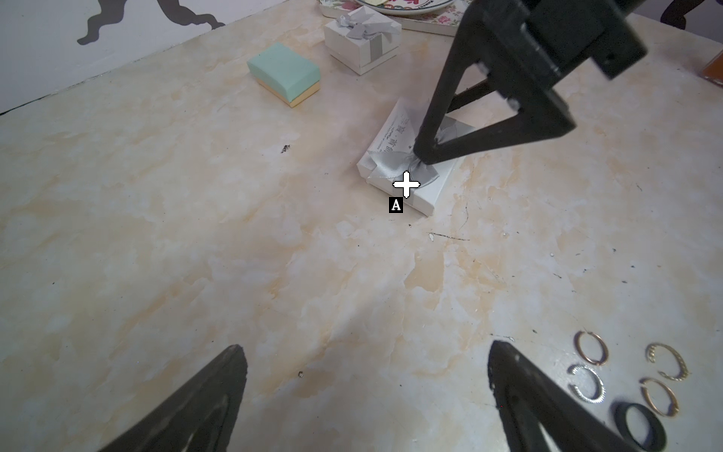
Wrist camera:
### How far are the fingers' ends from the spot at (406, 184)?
Approx. 13.7 centimetres.

